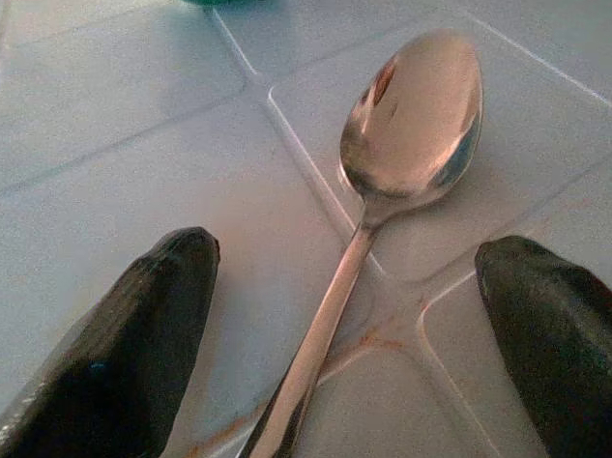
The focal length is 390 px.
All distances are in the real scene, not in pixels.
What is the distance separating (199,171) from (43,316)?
0.061 m

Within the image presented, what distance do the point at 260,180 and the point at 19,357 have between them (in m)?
0.079

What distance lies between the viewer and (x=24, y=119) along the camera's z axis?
15.1 centimetres

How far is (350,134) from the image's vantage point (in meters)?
0.115

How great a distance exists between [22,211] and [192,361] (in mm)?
82

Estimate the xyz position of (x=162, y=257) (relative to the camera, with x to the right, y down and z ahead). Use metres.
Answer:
(-0.028, 0.006, 0.076)

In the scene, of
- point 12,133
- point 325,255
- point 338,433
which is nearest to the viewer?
point 338,433

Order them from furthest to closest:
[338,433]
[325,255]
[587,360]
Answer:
[325,255]
[338,433]
[587,360]

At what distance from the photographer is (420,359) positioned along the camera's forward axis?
3.68 inches

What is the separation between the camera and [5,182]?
0.130 m

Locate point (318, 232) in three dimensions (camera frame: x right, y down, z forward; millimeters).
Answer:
(4, 1, 111)

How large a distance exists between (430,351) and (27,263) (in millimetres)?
113

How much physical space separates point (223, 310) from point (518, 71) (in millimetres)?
140

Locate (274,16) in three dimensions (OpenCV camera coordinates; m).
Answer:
(-0.015, -0.100, 0.181)

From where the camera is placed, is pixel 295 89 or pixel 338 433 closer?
pixel 338 433

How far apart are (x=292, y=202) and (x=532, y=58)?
11.4cm

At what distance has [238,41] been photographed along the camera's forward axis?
0.564 ft

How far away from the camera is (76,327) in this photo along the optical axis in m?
0.085

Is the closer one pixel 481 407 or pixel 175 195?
pixel 481 407

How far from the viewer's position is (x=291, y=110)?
0.476ft

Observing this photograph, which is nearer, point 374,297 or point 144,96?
point 374,297

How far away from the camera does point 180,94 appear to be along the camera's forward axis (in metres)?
0.154

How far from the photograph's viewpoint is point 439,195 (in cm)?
10.7
